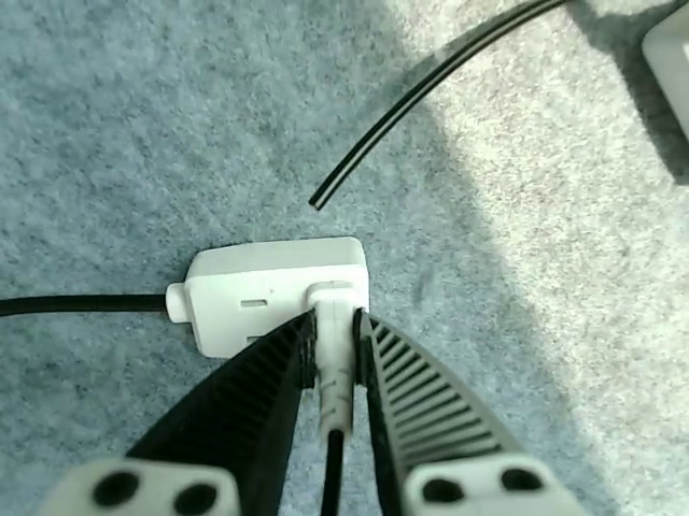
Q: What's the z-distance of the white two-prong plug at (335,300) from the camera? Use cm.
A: ~13.2 cm
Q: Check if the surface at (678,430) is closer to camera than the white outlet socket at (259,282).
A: Nope
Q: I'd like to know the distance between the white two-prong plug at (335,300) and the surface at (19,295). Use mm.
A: ~100 mm
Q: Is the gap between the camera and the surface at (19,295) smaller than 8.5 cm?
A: Nope
